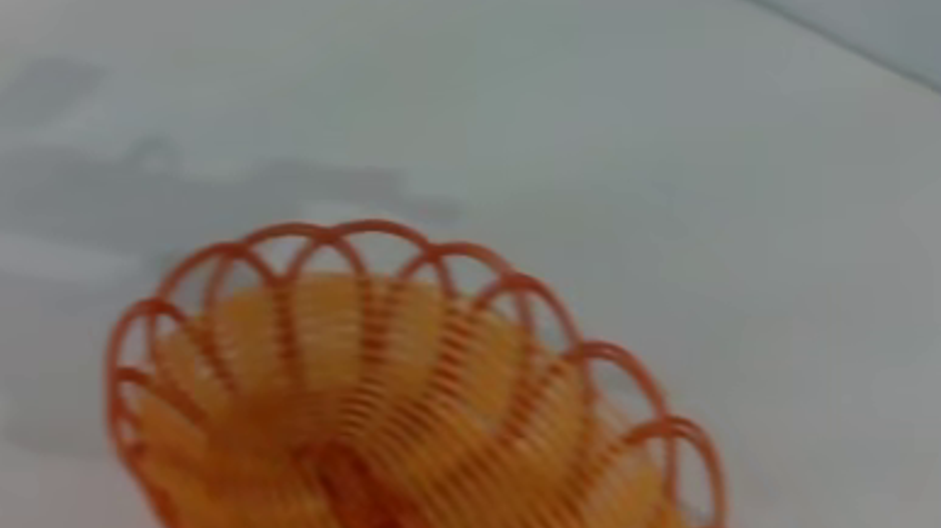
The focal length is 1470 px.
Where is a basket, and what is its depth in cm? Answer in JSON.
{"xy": [392, 458], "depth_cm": 40.3}
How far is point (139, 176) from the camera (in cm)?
56.2
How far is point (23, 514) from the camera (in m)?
0.406
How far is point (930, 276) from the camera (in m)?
0.465
